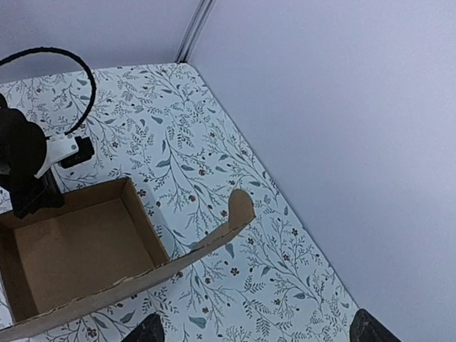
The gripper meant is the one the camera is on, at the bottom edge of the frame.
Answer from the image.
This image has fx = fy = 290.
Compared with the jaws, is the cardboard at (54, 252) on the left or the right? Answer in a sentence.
To center on the cardboard at (54, 252), the arm must translate left.
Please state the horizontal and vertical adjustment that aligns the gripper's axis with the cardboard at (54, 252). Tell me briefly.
You'd move 327 mm left and 182 mm down.
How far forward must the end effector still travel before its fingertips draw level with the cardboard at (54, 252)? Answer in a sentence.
The cardboard at (54, 252) lies ahead of the gripper tips, along the gripper axis, by 238 mm.
